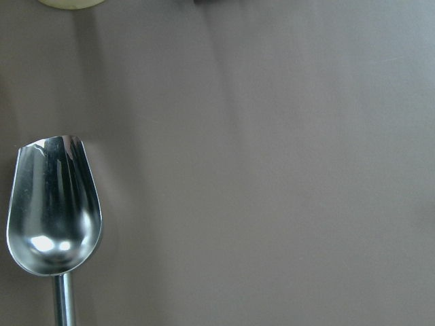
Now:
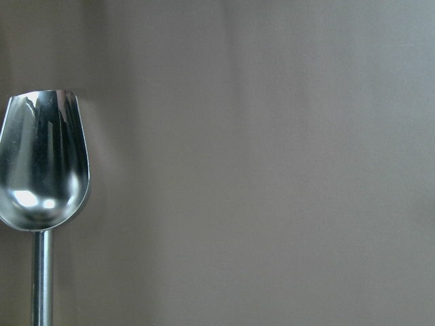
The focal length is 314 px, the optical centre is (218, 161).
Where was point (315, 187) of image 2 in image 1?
[318, 203]
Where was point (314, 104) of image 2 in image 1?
[308, 124]
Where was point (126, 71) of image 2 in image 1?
[127, 111]
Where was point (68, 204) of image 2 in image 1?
[83, 244]
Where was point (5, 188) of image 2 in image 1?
[21, 236]
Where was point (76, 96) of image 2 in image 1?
[81, 140]
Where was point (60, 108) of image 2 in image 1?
[67, 152]
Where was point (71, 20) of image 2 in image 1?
[69, 67]
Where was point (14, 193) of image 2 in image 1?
[31, 239]
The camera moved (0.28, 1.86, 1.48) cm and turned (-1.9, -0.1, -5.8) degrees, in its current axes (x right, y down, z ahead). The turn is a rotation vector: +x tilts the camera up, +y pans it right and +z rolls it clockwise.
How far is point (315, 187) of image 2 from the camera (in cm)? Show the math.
Same point in image 1: (318, 203)
Lens distortion: small
Corrected for the turn = (318, 203) rotated by (1.9, 0.1, 5.8) degrees = (314, 202)
Shift in y = 202 - 187 = 15 px
Pixels from centre = 202 - 161 = 41 px
Depth = (focal length * move down - pixels from centre * move ahead) / shift = (314 * 1.86 - 41 * 1.48) / 15 = (584.04 - 60.68) / 15 = 523.36 / 15 = 34.9 cm
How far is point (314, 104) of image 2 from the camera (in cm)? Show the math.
Same point in image 1: (308, 124)
Lens distortion: small
Corrected for the turn = (308, 124) rotated by (1.9, 0.1, 5.8) degrees = (313, 123)
Shift in y = 123 - 104 = 19 px
Pixels from centre = 123 - 161 = -38 px
Depth = (focal length * move down - pixels from centre * move ahead) / shift = (314 * 1.86 - (-38) * 1.48) / 19 = (584.04 - (-56.24)) / 19 = 640.28 / 19 = 33.7 cm
